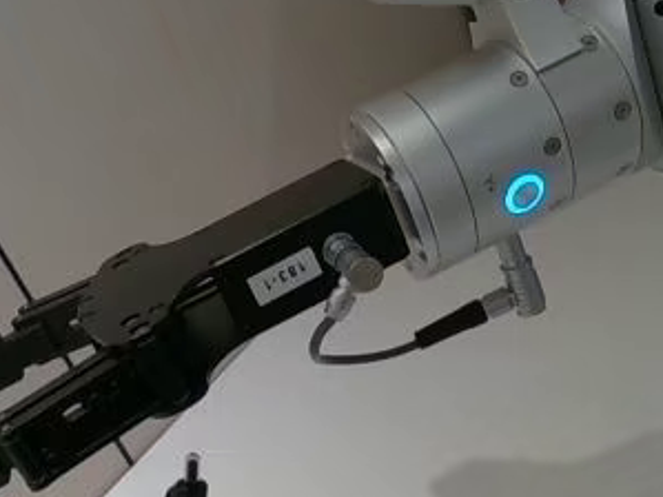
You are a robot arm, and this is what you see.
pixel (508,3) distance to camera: 24.3 centimeters
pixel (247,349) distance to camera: 65.7 centimeters
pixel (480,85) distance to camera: 24.9 centimeters
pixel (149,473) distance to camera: 55.4 centimeters
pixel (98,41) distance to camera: 56.4 centimeters
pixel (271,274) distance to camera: 24.5 centimeters
